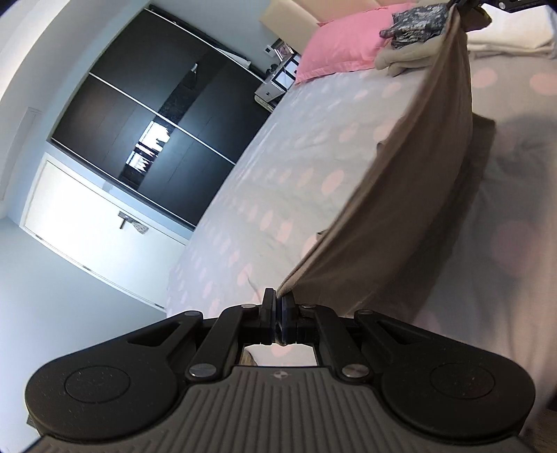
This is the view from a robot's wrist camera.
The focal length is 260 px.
- Is the separation between the white door at [87, 216] and the camera under 100 centimeters? Answer yes or no.
- no
- Find the distance between the pink pillow at [345, 38] and the camera.
- 87 centimeters
- Depth to the dark wardrobe at [150, 139], please.
- 216 centimeters
- What's the range from the camera to the surface at [231, 384]?
- 6 centimeters
- Quick one: depth of the surface at [197, 100]?
- 222 centimeters
- I want the one farther from the camera, the surface at [387, 46] or the surface at [229, 71].
- the surface at [229, 71]
- Which one is less deep in the scene, the surface at [146, 63] or the surface at [234, 228]?
- the surface at [234, 228]
- distance camera the surface at [205, 206]
- 255 centimeters
